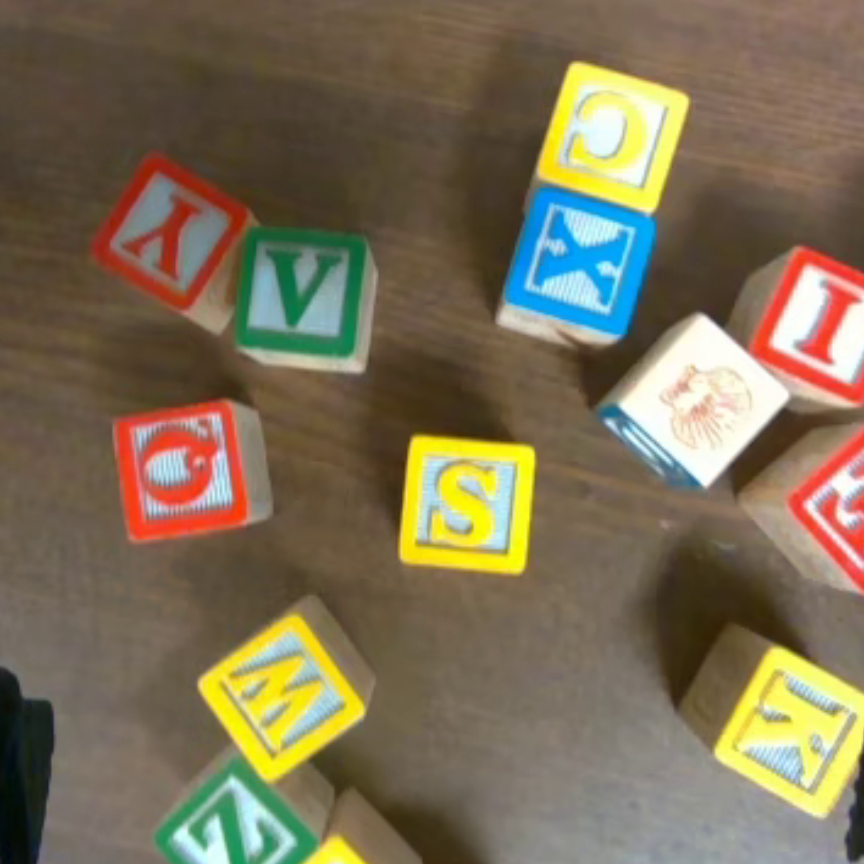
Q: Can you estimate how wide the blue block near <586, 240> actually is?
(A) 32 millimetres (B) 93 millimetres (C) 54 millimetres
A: (A) 32 millimetres
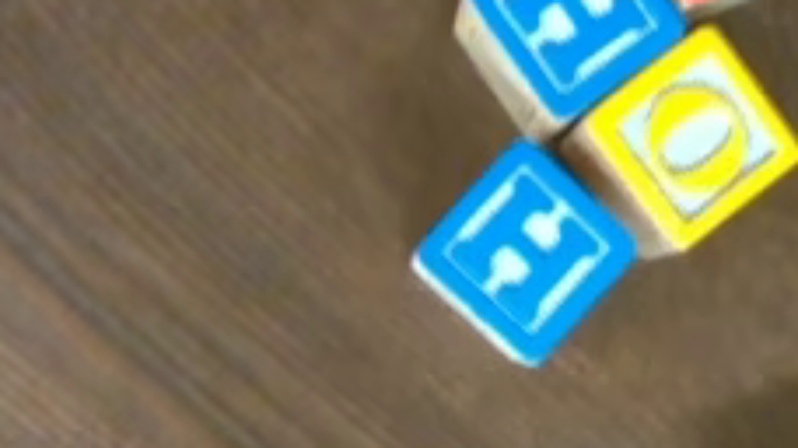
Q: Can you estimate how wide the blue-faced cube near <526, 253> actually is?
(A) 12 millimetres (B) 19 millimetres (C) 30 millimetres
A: (C) 30 millimetres
